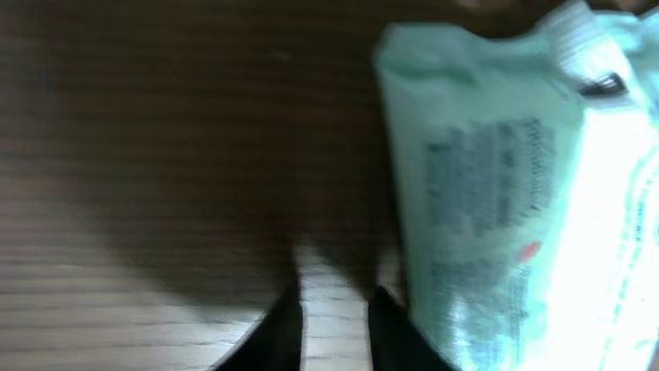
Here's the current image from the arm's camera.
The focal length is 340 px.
What's the depth of the surface at (149, 102) in this frame?
74mm.
I want to know how far the surface at (634, 319) is from the surface at (131, 135).
That's roughly 156mm.
Estimate how far the surface at (462, 214) lies from the surface at (149, 102) in the physical scene.
Estimated: 79mm.
